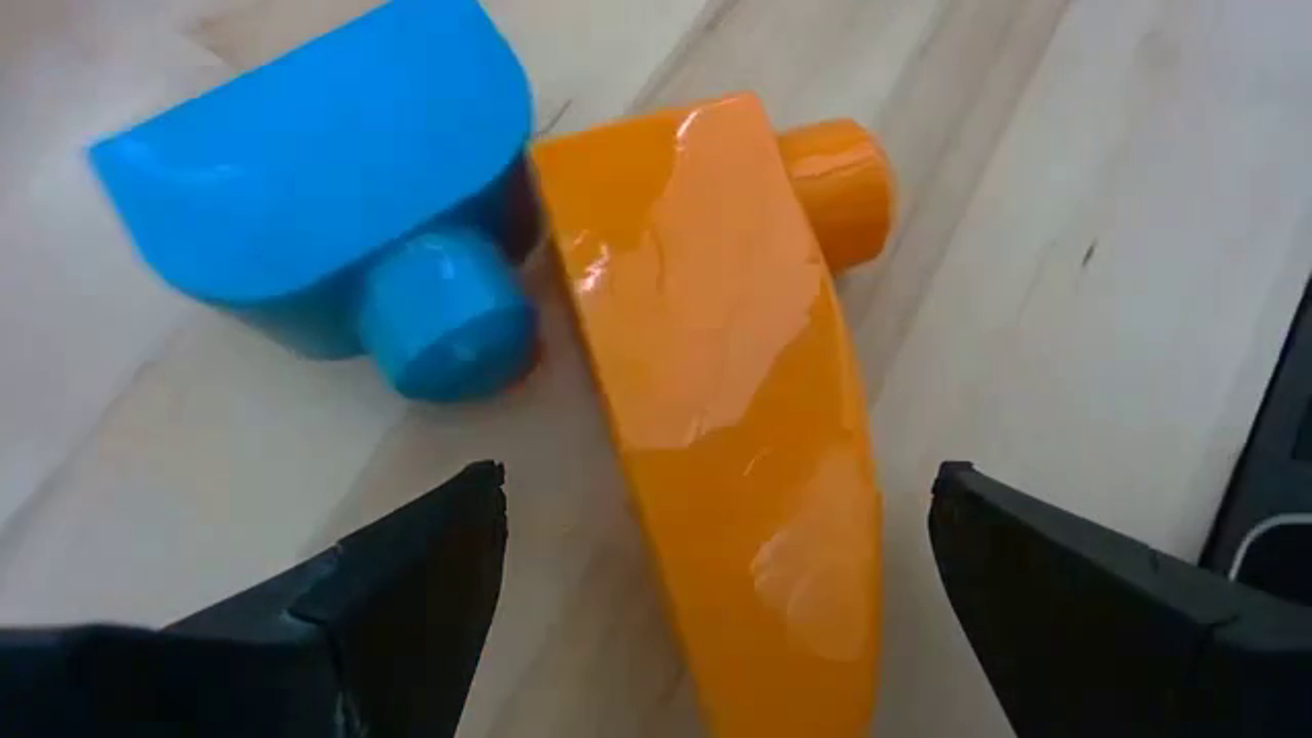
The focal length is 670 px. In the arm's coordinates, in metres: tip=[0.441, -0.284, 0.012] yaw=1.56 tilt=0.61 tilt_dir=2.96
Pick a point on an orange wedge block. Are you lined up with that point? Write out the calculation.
Orange wedge block: pixel (722, 402)
Going straight down, the gripper lands at: (723, 491)
Offset right in the picture ≈ -0.004 m
Offset up in the picture ≈ 0.011 m
Picture right, in the arm's axes = (cos(yaw), sin(yaw)) = (cos(1.56), sin(1.56)) = (0.011, 1.000)
Picture up, in the arm's axes = (-sin(yaw), cos(yaw)) = (-1.000, 0.011)
Move = offset right × picture right + offset up × picture up = -0.004 × (0.011, 1.000) + 0.011 × (-1.000, 0.011) = (-0.011, -0.004) m
New position = tip + move = (0.441, -0.284) + (-0.011, -0.004) = (0.430, -0.288) m
Distance to move = √((-0.011)² + (-0.004)²) = 0.012 m
Lined up (within 0.02 m)? 0.012 < 0.02, so yes
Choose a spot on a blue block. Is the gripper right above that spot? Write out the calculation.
Blue block: pixel (337, 183)
Going straight down, the gripper lands at: (723, 491)
Offset right in the picture ≈ -0.059 m
Offset up in the picture ≈ 0.043 m
Picture right, in the arm's axes = (cos(yaw), sin(yaw)) = (cos(1.56), sin(1.56)) = (0.011, 1.000)
Picture up, in the arm's axes = (-sin(yaw), cos(yaw)) = (-1.000, 0.011)
Move = offset right × picture right + offset up × picture up = -0.059 × (0.011, 1.000) + 0.043 × (-1.000, 0.011) = (-0.044, -0.059) m
New position = tip + move = (0.441, -0.284) + (-0.044, -0.059) = (0.397, -0.343) m
Distance to move = √((-0.044)² + (-0.059)²) = 0.074 m
Lined up (within 0.02 m)? 0.074 ≥ 0.02, so no
